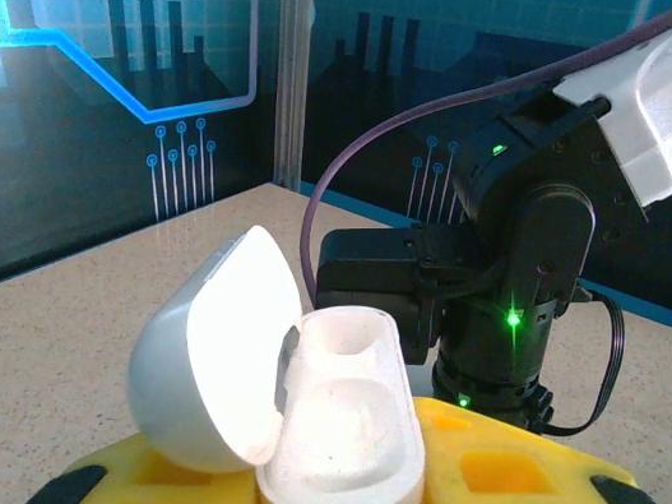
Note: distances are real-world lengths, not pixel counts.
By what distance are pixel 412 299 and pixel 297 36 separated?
69.1cm

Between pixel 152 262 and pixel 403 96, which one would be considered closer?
pixel 152 262

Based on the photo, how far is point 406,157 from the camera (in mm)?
805

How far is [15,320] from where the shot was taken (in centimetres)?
50.7

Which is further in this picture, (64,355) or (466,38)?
(466,38)

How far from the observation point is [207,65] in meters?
0.728

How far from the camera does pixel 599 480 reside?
60mm

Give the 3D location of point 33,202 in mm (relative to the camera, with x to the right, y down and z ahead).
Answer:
(-360, -60, 589)

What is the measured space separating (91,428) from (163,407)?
1.345 ft

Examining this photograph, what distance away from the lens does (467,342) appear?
258 mm

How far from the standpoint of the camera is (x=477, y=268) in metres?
0.233

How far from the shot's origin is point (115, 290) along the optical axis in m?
0.569

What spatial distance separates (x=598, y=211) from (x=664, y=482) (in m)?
0.321

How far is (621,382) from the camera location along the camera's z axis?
19.86 inches

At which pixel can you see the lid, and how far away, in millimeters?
(207,355), 55 millimeters

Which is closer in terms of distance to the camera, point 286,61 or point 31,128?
point 31,128

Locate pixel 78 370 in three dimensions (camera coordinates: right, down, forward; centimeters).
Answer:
(-23.5, 10.8, 45.4)

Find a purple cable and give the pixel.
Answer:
[350,152]

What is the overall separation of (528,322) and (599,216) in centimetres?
6.1
